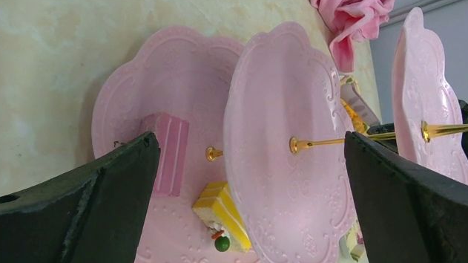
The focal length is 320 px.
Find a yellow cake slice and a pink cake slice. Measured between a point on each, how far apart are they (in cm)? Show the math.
Yellow cake slice: pixel (213, 206), depth: about 28.7 cm
Pink cake slice: pixel (170, 127), depth: about 26.9 cm
Offset across the image: about 8.1 cm
Depth offset = 28.7 - 26.9 = 1.8 cm
Distance = sqrt(offset across the image^2 + depth offset^2) = sqrt(8.1^2 + 1.8^2) = 8.3 cm
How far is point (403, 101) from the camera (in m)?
0.15
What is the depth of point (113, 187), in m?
0.10
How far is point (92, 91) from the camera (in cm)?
25.6
